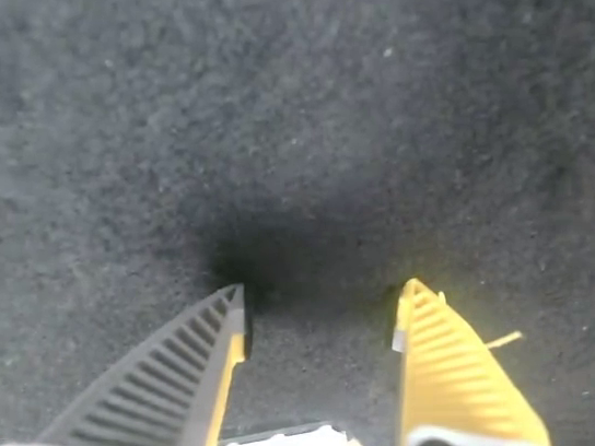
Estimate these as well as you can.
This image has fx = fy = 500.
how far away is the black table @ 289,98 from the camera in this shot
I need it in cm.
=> 10.1 centimetres.
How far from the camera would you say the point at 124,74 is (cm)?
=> 9.7 centimetres.
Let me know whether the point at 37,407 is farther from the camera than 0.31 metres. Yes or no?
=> No.
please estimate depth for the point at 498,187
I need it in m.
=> 0.118 metres.
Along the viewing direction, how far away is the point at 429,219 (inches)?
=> 4.8 inches.
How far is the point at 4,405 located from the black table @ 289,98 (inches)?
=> 5.6 inches.
